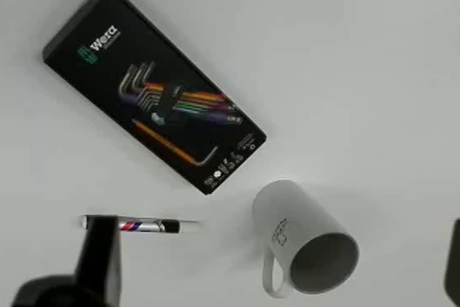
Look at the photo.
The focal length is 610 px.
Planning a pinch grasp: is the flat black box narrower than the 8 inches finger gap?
yes
